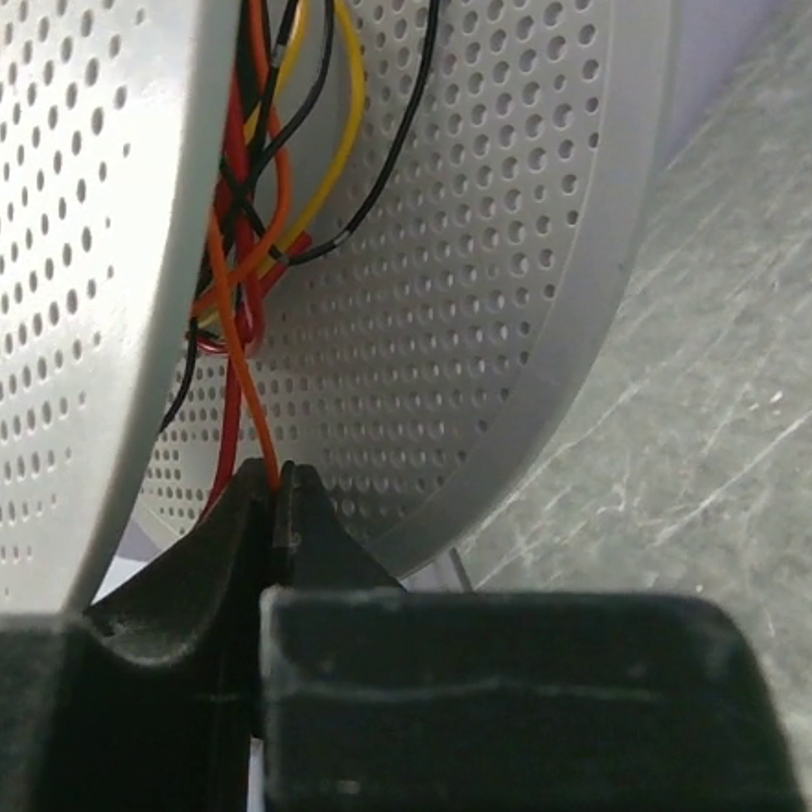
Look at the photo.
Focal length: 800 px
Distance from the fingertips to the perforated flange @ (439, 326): four centimetres.
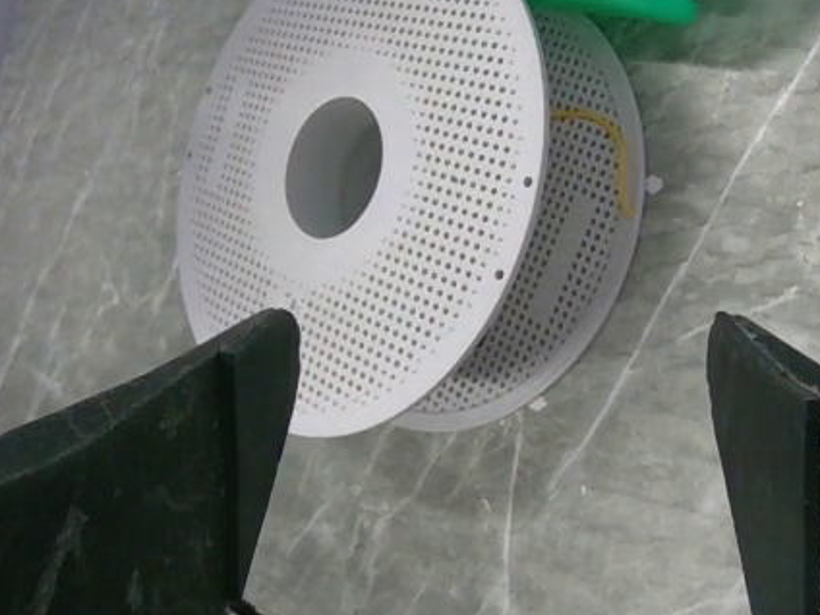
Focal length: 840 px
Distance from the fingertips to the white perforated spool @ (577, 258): fifteen centimetres.
